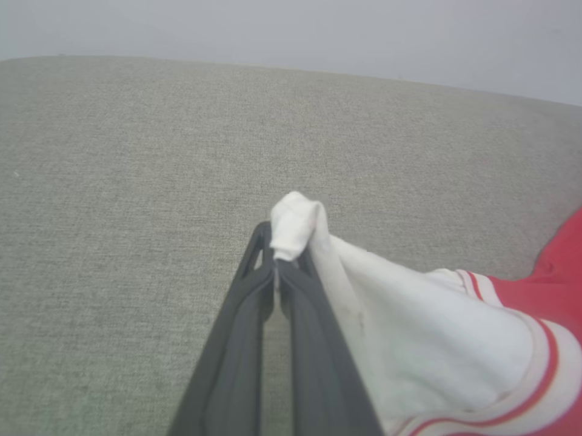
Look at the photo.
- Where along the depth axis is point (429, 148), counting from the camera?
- Approximately 27.7 centimetres.
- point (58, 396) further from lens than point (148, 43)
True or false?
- False.
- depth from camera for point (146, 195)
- Approximately 19.9 centimetres.
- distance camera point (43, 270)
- Approximately 15.9 centimetres.
